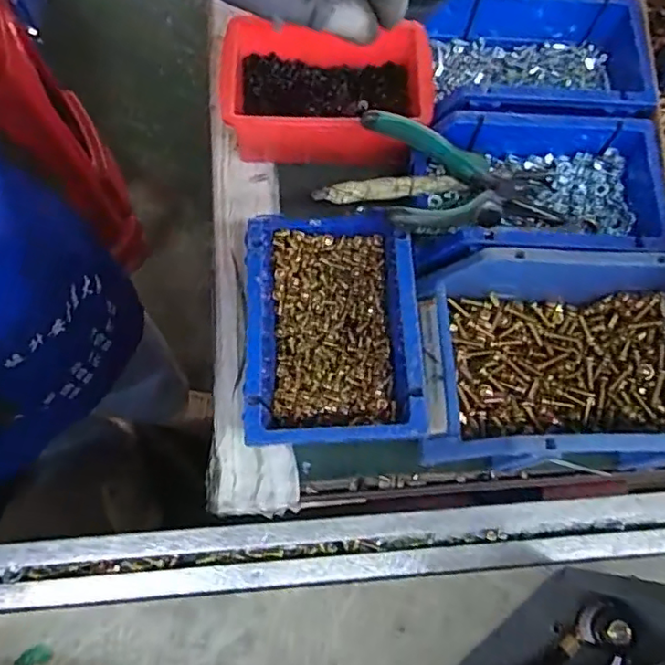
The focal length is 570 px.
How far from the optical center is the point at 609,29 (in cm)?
43.2

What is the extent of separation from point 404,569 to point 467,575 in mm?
42

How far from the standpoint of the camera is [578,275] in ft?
1.166

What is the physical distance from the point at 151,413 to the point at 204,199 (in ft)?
1.706

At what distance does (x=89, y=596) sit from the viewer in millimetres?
367

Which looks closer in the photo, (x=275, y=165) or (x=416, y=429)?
(x=416, y=429)

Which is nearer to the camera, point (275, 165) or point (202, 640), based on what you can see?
point (202, 640)

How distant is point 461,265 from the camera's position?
35.2 cm

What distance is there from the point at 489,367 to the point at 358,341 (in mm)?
87

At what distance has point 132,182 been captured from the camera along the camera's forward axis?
1.276 m

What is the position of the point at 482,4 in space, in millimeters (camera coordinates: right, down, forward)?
(118, -258, 447)

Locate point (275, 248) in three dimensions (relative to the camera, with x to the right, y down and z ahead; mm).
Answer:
(-38, -56, 378)

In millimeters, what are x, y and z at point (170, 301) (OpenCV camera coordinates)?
(-348, -66, 1221)

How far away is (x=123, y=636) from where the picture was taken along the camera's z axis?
1.177 feet

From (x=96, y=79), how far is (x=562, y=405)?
4.594ft

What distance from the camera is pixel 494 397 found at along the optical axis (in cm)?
36.6

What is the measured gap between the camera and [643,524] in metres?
0.395

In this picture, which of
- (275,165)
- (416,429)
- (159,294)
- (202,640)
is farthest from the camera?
(159,294)

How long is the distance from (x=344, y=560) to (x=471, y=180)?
268mm

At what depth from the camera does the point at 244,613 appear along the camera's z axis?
0.364m

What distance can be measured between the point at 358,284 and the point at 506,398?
4.83 inches

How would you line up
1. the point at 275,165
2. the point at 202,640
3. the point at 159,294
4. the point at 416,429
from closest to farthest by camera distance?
the point at 416,429
the point at 202,640
the point at 275,165
the point at 159,294
